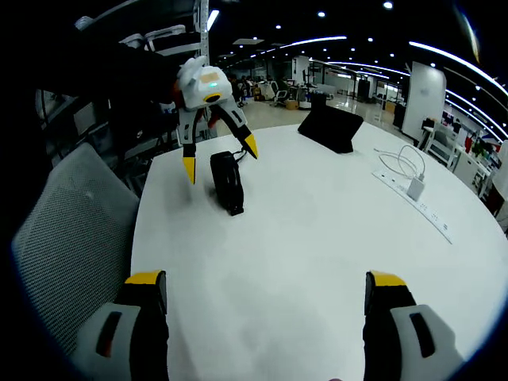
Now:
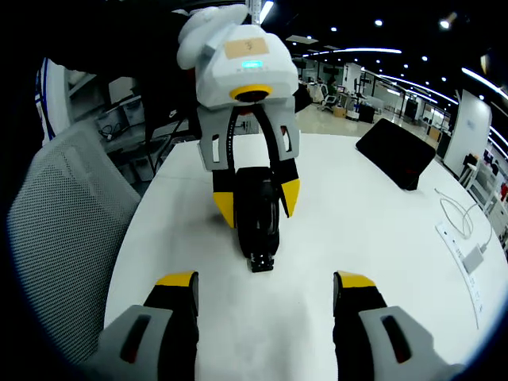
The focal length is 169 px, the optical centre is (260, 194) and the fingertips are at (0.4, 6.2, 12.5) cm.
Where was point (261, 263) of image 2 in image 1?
[235, 207]
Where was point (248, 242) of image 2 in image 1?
[224, 197]
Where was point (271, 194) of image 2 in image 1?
[233, 165]
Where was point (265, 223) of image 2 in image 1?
[232, 179]
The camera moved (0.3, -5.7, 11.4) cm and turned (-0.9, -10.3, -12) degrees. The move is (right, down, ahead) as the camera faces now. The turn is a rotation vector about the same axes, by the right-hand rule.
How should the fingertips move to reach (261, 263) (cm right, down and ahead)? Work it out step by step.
In image 1: (235, 207)
Lens distortion: small
Without the rotation = (235, 207) rotated by (0.9, 10.3, 12) degrees = (264, 202)
Disparity in y = 202 - 263 = -61 px
Pixels from centre = 202 - 194 = 8 px
Depth = (focal length × move down - pixels from centre × move ahead) / disparity = (169 × (-5.7) - 8 × 11.4) / (-61) = (-963.3 - 91.2) / (-61) = -1054.5 / (-61) = 17.3 cm
Right of the camera ≈ 0.1 cm
Down from the camera ≈ 7.4 cm
From the fingertips = (right, down, depth) - fingertips = (0.1, 7.4, 17.3) - (0.4, 6.2, 12.5) = (-0.3, 1.2, 4.8) cm
Is that point where the fingertips would close? no
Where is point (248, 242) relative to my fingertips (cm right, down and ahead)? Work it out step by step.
In image 1: (224, 197)
Lens distortion: small
Without the rotation = (224, 197) rotated by (0.9, 10.3, 12) degrees = (255, 190)
Disparity in y = 190 - 242 = -52 px
Pixels from centre = 190 - 194 = -4 px
Depth = (focal length × move down - pixels from centre × move ahead) / disparity = (169 × (-5.7) - (-4) × 11.4) / (-52) = (-963.3 - (-45.6)) / (-52) = -917.7 / (-52) = 17.6 cm
Right of the camera = (x - centre x) × depth / focal length = (248 - 260) × 17.6 / 169 = -1.2 cm
Down from the camera = (y - centre y) × depth / focal length = (242 - 194) × 17.6 / 169 = 5.0 cm
From the fingertips = (right, down, depth) - fingertips = (-1.2, 5.0, 17.6) - (0.4, 6.2, 12.5) = (-1.6, -1.2, 5.1) cm
Is that point where the fingertips would close? no
